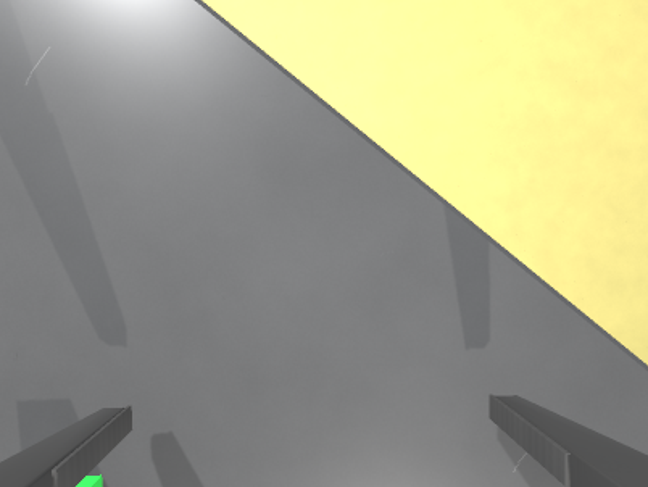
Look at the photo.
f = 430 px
<question>Robot: what's my move to pixel column 73, row 286 in my own frame, on all axes?
A. right: 76 mm, then down: 36 mm, then forward: 13 mm
B. left: 76 mm, then up: 36 mm, then forward: 13 mm
C. right: 76 mm, then up: 36 mm, then forward: 13 mm
D. left: 76 mm, then down: 36 mm, then forward: 13 mm</question>
<answer>B</answer>
<question>vertical offset of pixel column 395, row 208 from the tool axis in the gripper frame?
A. down: 60 mm
B. up: 60 mm</question>
<answer>B</answer>
<question>The gripper tips — how far from pixel column 332, row 405?
A. 50 mm
B. 14 mm
C. 27 mm</question>
<answer>B</answer>
<question>Measure the sideways offset of pixel column 395, row 208 from the jaws.
A. left: 26 mm
B. right: 26 mm</question>
<answer>B</answer>
<question>how far till the fingertips are even with pixel column 395, row 208</question>
<answer>10 mm</answer>
